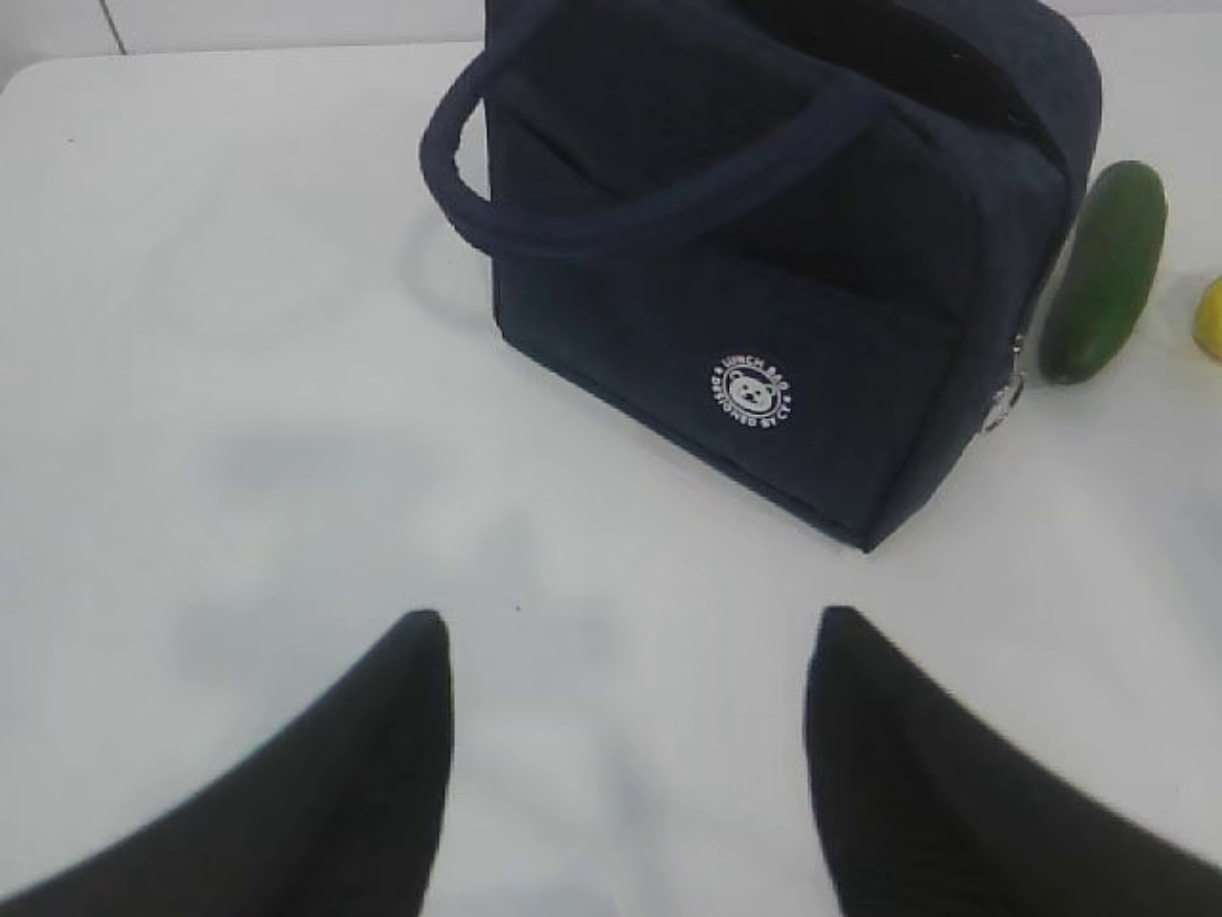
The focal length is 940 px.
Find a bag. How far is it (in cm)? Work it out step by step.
Position in the image: (774, 220)
Edge pixels: (481, 54), (1030, 313)
Apparent span = √((1030 - 481)² + (313 - 54)²) = 607 px
True span ≈ 20.4 cm
Distance from the camera = focal length × true span / apparent span = 940 × 20.4 / 607 = 31.6 cm
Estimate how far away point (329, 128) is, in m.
0.572
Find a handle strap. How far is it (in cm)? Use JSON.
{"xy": [659, 220], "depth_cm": 26.2}
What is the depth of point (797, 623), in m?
0.373
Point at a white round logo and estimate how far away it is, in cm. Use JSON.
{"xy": [749, 386], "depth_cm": 35.9}
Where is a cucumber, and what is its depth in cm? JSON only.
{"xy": [1117, 247], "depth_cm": 44.1}
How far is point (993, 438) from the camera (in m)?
0.426
